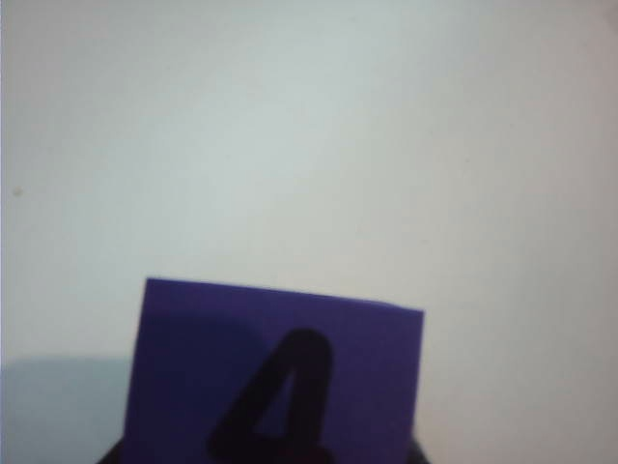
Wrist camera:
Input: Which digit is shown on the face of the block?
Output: The digit four
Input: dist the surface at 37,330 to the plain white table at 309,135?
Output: 15.1 cm
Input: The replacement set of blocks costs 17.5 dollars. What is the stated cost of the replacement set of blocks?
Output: The replacement set costs 17.5 dollars.
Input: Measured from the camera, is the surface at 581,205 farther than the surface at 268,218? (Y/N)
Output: Y
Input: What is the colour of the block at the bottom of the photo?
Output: The block is dark purple.
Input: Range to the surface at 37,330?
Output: 17.4 cm
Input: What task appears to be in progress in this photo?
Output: A numbered block appears to be being handled above a plain surface.
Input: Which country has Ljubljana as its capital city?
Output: Slovenia
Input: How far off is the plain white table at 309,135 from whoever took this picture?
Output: 23.3 cm
